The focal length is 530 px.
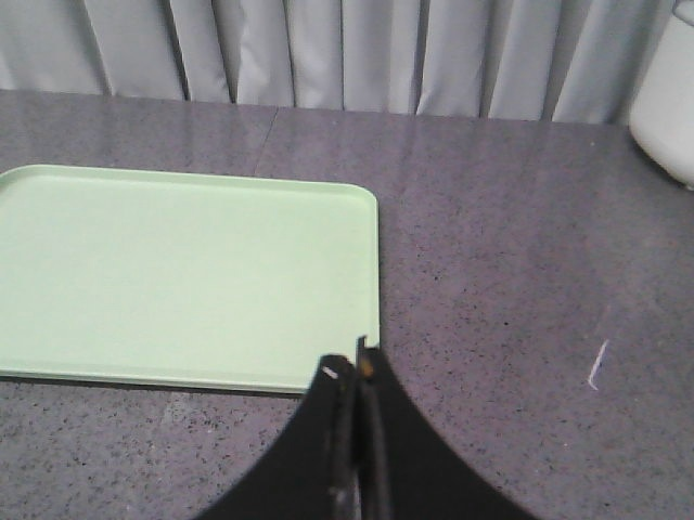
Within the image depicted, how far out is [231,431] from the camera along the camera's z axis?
0.327 m

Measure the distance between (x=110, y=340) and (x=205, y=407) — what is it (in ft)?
0.306

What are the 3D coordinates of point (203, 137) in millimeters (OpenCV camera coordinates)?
(-168, -132, 642)

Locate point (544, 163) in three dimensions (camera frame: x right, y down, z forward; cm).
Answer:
(23.5, -9.9, 62.7)

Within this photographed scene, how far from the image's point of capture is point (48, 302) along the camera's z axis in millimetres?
405

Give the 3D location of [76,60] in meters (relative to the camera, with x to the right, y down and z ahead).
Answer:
(-0.354, -0.248, 0.713)

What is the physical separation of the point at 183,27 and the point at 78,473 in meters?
0.554

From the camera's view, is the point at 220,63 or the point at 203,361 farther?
the point at 220,63

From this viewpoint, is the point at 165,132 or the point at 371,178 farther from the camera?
the point at 165,132

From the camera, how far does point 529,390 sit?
36.2 centimetres

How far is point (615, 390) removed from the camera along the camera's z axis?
365 mm

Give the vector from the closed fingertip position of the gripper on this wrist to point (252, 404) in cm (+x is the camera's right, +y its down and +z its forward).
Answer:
(-6.2, 6.9, 22.6)

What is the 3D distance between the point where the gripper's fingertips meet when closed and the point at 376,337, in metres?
0.268

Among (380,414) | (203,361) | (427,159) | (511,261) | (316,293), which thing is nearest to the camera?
(380,414)

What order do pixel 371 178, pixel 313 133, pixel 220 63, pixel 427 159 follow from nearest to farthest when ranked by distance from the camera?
pixel 371 178
pixel 427 159
pixel 313 133
pixel 220 63

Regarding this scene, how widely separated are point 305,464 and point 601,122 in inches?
30.39

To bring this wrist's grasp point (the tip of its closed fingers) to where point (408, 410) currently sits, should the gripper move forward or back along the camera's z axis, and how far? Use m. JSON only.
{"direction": "back", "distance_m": 0.030}

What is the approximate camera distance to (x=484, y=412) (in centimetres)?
34.6

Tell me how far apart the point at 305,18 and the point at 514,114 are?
30.3 cm

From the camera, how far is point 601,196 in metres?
0.570

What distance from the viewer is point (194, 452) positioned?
31.5cm

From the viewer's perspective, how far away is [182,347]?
0.376 metres

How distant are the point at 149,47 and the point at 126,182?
24.5cm

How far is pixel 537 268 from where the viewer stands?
0.468 metres

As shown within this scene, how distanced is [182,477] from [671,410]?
31.1 cm

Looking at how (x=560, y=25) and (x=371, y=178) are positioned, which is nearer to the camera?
(x=371, y=178)

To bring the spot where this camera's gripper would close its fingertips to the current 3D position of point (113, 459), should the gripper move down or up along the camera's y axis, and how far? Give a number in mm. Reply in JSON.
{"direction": "down", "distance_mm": 90}
